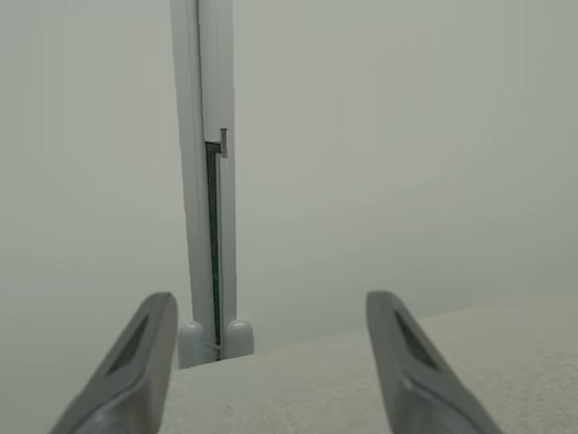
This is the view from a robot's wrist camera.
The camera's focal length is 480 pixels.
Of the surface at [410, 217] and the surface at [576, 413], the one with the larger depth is the surface at [410, 217].
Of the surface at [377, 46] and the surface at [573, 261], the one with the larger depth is the surface at [573, 261].
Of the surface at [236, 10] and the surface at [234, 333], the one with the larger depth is the surface at [234, 333].
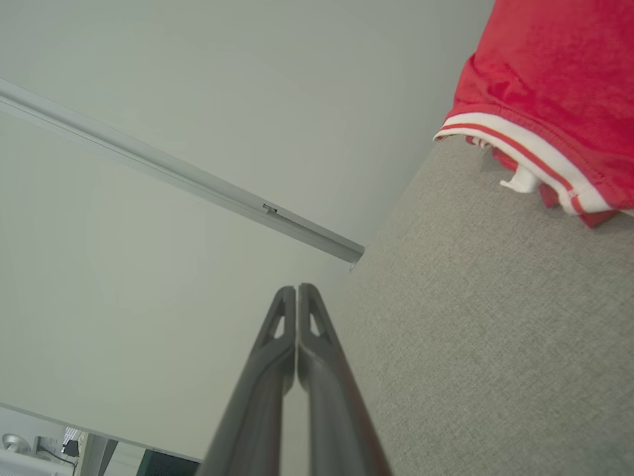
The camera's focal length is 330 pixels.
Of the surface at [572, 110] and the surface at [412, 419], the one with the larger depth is the surface at [412, 419].
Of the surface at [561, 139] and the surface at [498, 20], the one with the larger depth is the surface at [498, 20].
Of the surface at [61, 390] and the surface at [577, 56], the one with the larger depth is the surface at [61, 390].
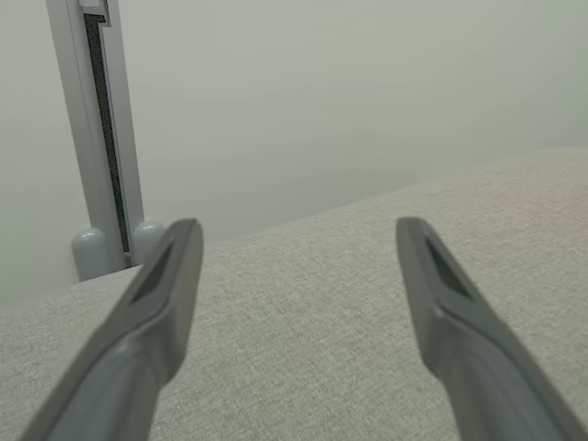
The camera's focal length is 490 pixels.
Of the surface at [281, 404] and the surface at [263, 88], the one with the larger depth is the surface at [263, 88].
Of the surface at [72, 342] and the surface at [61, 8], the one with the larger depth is the surface at [61, 8].
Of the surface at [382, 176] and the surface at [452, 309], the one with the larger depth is the surface at [382, 176].
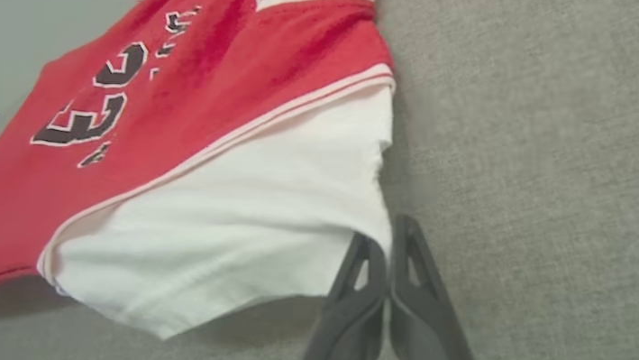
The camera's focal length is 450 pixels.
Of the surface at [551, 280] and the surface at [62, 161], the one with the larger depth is the surface at [62, 161].
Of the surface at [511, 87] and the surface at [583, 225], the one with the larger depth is the surface at [511, 87].
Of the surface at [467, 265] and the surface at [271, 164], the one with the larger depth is the surface at [271, 164].
